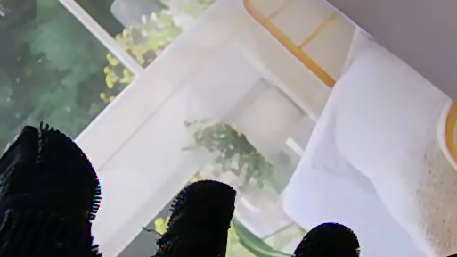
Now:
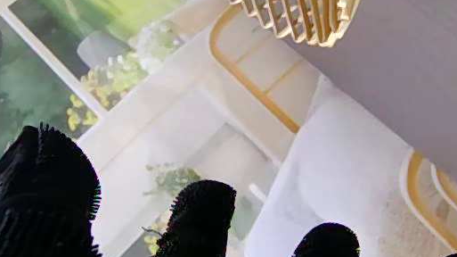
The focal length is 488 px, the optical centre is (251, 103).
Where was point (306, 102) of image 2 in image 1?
[341, 55]
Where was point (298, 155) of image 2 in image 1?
[335, 110]
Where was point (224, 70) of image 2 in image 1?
[258, 25]
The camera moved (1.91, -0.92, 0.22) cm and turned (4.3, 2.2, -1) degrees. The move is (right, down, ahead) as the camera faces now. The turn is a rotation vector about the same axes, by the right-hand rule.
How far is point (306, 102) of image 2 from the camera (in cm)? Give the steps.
In image 1: (341, 55)
Lens distortion: small
Without the rotation = (341, 55) rotated by (-4.3, -2.2, 1) degrees = (322, 93)
Parallax in x = 322 − 306 = 16 px
Pixels from centre = 322 − 251 = 71 px
Depth = (focal length × move right − pixels from centre × move ahead) ÷ parallax = (488 × 1.91 − 71 × 0.22) ÷ 16 = (932.08 − 15.62) ÷ 16 = 916.46 ÷ 16 = 57.3 cm
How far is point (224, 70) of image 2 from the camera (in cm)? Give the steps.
In image 1: (258, 25)
Lens distortion: small
Without the rotation = (258, 25) rotated by (-4.3, -2.2, 1) degrees = (240, 62)
Parallax in x = 240 − 224 = 16 px
Pixels from centre = 240 − 251 = -11 px
Depth = (focal length × move right − pixels from centre × move ahead) ÷ parallax = (488 × 1.91 − (-11) × 0.22) ÷ 16 = (932.08 − (-2.42)) ÷ 16 = 934.5 ÷ 16 = 58.4 cm
